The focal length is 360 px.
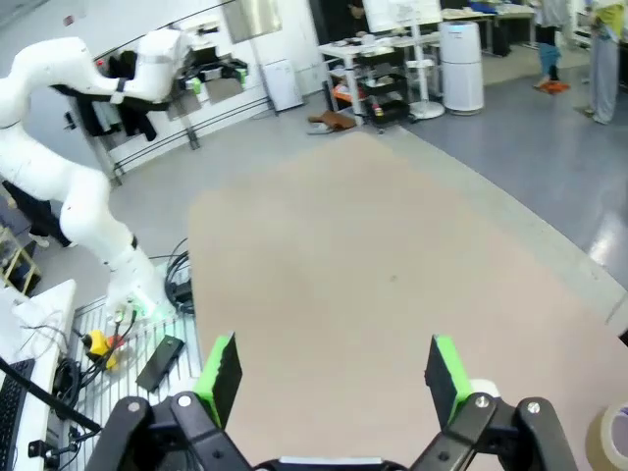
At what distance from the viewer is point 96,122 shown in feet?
10.214

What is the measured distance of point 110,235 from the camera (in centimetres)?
72.4

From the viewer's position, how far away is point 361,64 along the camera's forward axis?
260.0 cm

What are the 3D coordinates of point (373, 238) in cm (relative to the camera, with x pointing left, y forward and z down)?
(-11.6, 67.7, -1.3)

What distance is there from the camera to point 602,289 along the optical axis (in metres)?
1.287

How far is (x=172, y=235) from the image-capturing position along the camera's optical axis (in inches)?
97.92

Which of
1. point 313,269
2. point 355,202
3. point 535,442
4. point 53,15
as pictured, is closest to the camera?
point 535,442

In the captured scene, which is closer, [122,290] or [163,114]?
[122,290]

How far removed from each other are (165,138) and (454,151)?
3.186 meters

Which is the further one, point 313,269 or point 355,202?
point 355,202

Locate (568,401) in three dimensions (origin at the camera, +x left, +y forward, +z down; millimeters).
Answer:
(-345, 350, 212)

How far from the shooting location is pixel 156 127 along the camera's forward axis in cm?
364.9

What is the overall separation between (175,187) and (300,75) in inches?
81.51

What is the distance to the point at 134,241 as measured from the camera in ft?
2.677

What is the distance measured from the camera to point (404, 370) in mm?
464

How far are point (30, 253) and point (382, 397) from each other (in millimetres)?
4292

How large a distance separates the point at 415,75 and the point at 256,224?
2.992 m

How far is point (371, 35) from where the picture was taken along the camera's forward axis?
262.2 centimetres

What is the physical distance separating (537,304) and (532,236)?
4.799ft

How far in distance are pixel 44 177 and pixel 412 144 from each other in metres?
2.563

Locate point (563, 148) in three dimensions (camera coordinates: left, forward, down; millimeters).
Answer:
(-1961, 2179, -759)

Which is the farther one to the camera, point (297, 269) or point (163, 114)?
point (163, 114)

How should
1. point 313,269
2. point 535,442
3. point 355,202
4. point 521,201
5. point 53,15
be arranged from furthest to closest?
point 53,15
point 521,201
point 355,202
point 313,269
point 535,442
